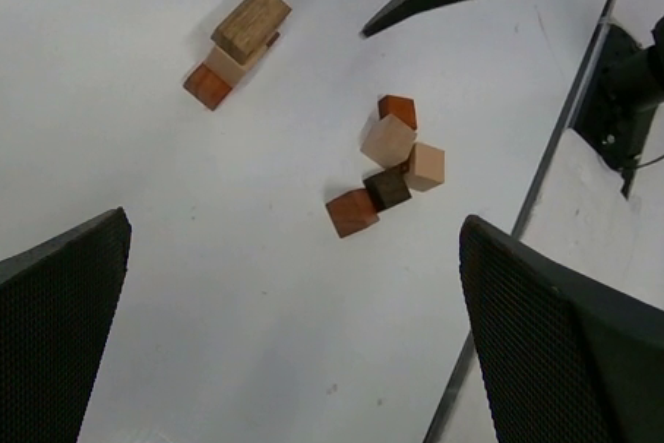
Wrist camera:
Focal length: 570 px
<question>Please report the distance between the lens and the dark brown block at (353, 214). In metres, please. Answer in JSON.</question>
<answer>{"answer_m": 0.437}</answer>
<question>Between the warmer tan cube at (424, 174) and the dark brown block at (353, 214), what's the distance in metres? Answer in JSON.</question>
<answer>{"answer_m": 0.074}</answer>
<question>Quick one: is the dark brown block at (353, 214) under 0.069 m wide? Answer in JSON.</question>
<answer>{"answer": true}</answer>
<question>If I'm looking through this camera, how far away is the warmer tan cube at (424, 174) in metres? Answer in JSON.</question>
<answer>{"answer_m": 0.468}</answer>
